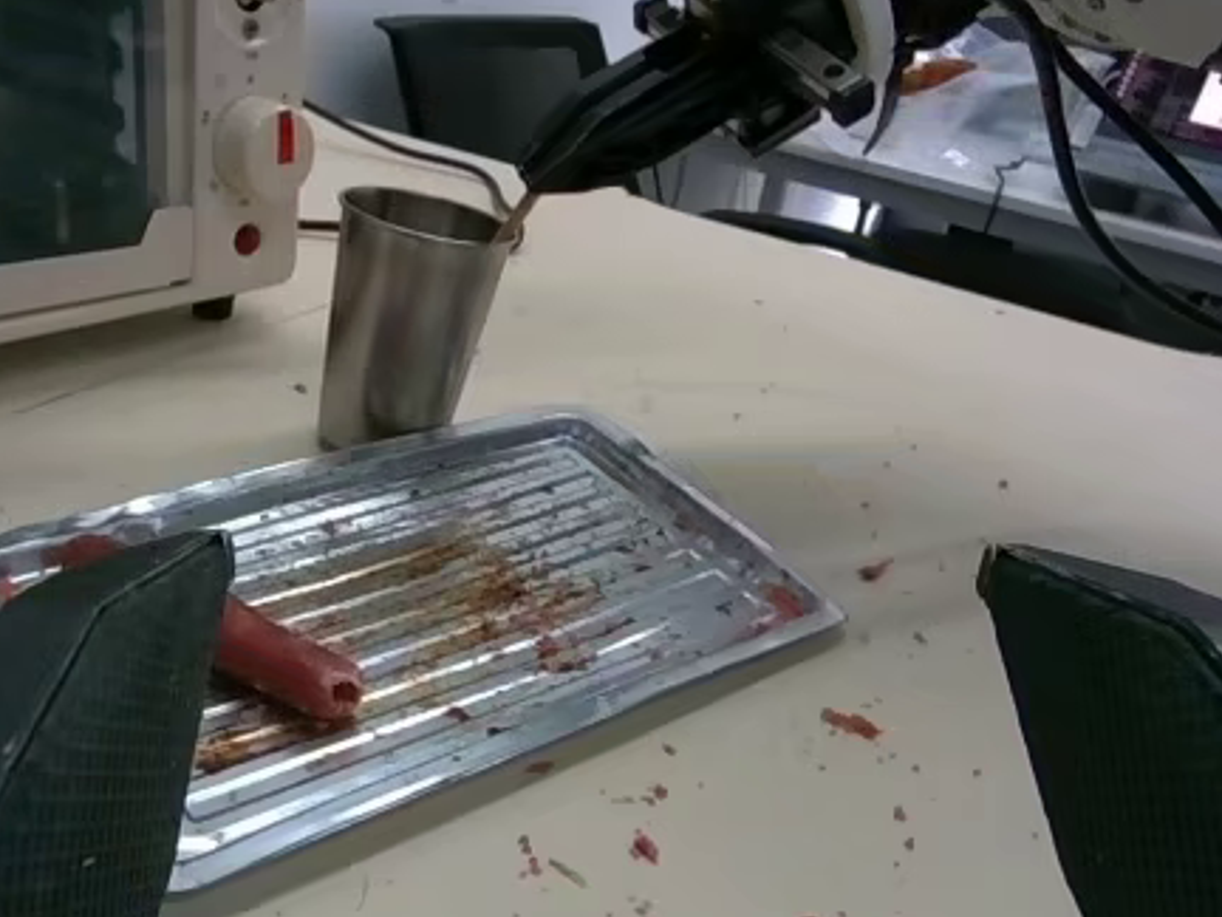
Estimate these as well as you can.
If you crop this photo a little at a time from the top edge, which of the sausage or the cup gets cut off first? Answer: the cup
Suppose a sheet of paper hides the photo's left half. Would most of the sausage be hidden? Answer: yes
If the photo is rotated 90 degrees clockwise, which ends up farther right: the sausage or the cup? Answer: the cup
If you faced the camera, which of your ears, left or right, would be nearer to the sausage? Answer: right
